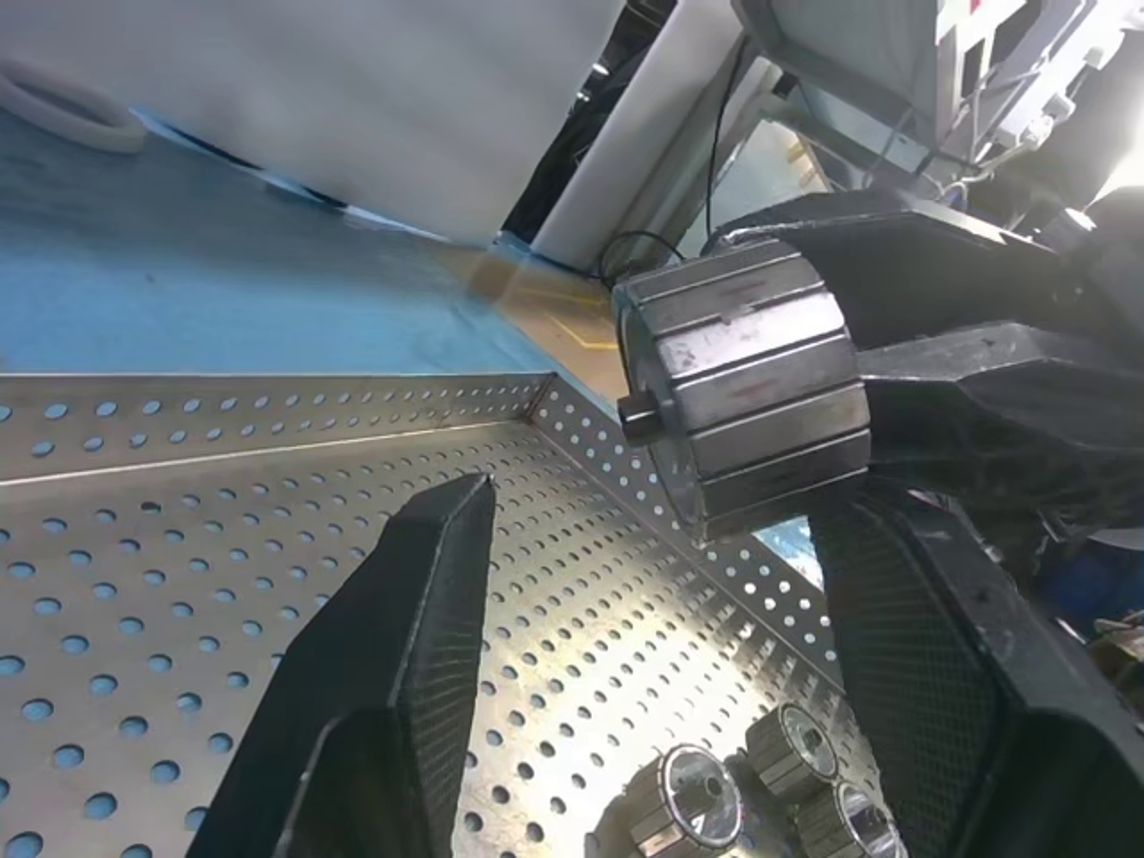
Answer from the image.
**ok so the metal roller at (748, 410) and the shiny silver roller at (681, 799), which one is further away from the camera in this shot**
shiny silver roller

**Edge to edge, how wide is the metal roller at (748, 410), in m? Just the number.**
0.028

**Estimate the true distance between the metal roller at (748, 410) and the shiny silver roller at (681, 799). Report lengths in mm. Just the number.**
188

